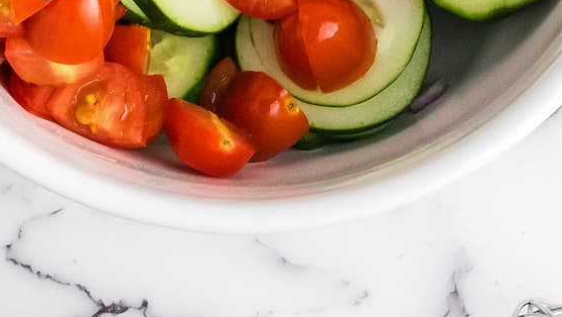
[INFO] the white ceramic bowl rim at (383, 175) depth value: 0.596 metres.
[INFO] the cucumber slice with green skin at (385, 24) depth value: 0.632 metres.
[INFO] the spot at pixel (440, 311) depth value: 0.690 metres.
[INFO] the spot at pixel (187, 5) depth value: 0.622 metres.
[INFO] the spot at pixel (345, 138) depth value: 0.637 metres.
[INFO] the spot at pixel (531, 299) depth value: 0.690 metres.
